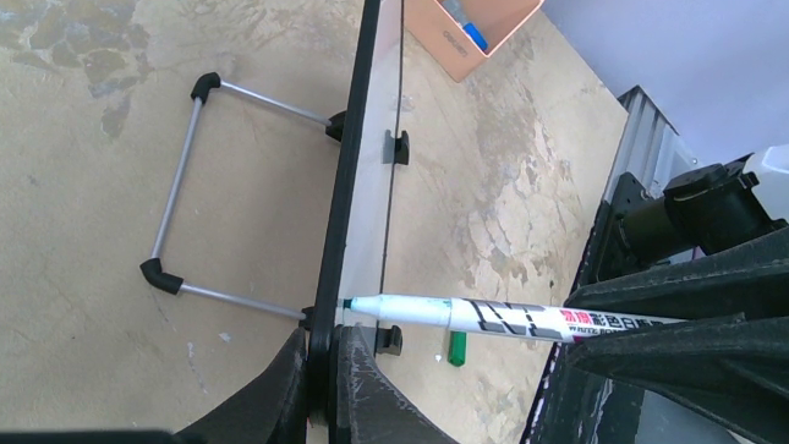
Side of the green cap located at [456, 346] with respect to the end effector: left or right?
right
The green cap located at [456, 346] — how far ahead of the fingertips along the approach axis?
approx. 136 millimeters
